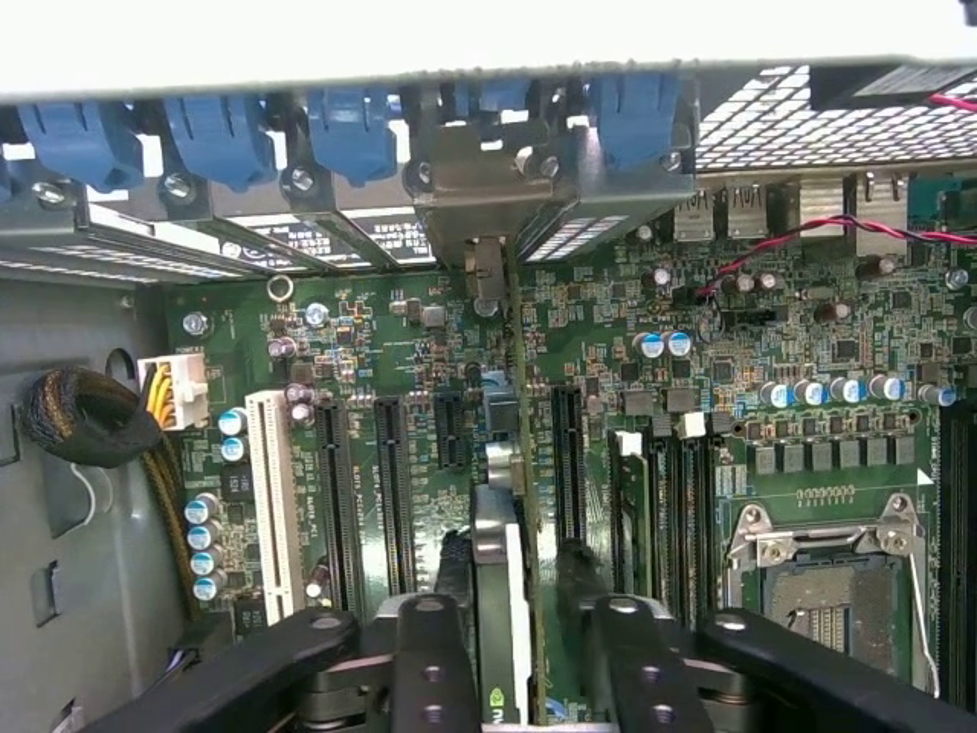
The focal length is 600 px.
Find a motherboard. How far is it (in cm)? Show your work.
Pixel: (730, 439)
Edge pixels: (188, 504), (939, 440)
Apparent size = sqrt((939 - 188)^2 + (504 - 440)^2) = 754 px
Real size: about 27.1 cm
Distance = focal length * real size / apparent size = 600 * 27.1 / 754 = 21.6 cm
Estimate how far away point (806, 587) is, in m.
0.22
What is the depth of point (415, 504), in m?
0.21
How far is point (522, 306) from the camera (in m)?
0.21
